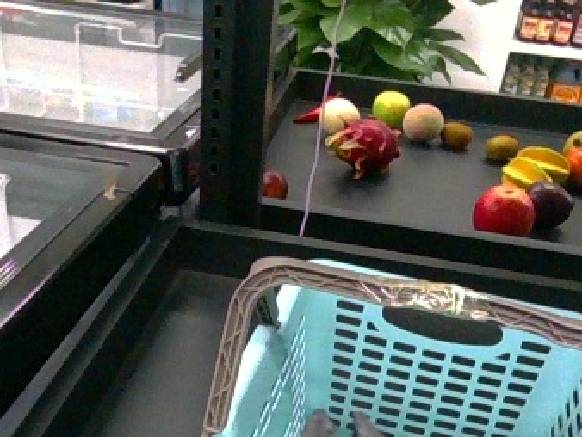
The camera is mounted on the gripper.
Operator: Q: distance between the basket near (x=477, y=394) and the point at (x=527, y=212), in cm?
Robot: Around 53.7 centimetres.
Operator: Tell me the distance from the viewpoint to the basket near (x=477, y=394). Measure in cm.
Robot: The basket near (x=477, y=394) sits about 66.5 centimetres away.
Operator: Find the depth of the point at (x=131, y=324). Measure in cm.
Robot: 80.7 centimetres from the camera.
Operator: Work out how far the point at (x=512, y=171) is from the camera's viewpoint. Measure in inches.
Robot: 52.2 inches or so.
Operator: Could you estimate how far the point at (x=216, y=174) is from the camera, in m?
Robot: Close to 0.947 metres.
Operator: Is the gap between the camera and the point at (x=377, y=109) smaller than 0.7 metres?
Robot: No.
